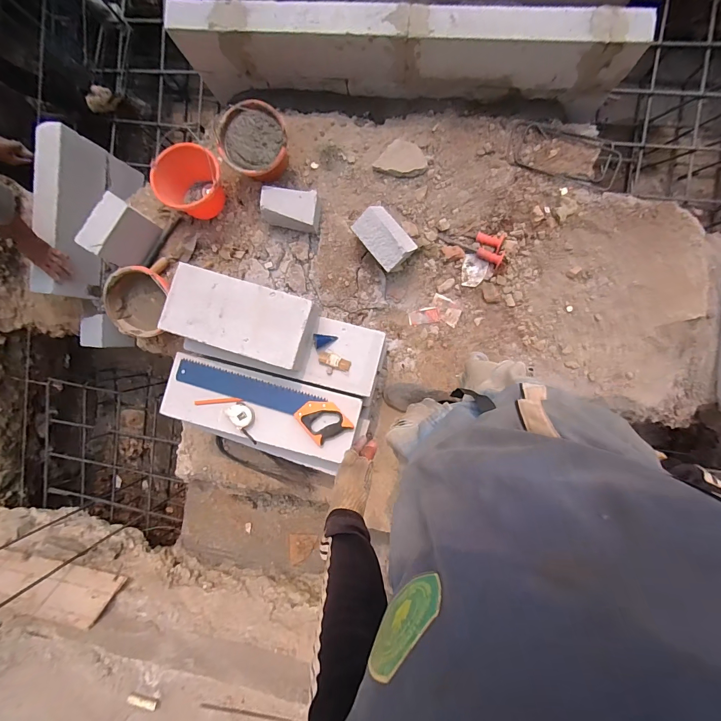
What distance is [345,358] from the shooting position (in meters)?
1.064

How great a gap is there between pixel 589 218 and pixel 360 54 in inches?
38.42

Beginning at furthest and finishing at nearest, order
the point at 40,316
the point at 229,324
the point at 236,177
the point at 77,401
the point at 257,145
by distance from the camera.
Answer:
the point at 77,401, the point at 40,316, the point at 236,177, the point at 257,145, the point at 229,324

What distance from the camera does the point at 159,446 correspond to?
2271mm

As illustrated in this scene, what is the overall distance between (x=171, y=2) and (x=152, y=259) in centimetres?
83.4

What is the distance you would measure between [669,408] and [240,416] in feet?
5.329

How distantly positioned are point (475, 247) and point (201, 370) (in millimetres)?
1034

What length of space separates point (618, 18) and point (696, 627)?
1.544m

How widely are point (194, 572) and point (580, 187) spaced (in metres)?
2.180

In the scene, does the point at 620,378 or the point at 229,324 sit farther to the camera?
the point at 620,378

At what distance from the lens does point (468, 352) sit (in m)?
1.345

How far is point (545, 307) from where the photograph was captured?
130.1 cm

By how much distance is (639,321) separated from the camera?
1.241m

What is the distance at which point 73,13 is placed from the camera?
1549 mm

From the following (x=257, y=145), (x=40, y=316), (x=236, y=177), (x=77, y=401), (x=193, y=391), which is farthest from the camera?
(x=77, y=401)

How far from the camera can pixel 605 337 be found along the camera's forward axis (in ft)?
4.162

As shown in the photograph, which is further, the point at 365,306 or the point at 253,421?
the point at 365,306

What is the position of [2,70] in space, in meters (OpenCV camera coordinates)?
(-1.441, -1.167, 1.452)

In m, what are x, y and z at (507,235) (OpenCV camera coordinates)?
(0.527, -0.450, 1.296)

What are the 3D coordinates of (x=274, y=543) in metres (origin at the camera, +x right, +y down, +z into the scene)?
(-0.402, 0.853, 1.680)

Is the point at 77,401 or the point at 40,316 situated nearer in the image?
the point at 40,316

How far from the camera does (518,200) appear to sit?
1.301m

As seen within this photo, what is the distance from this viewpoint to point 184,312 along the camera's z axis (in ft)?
3.308
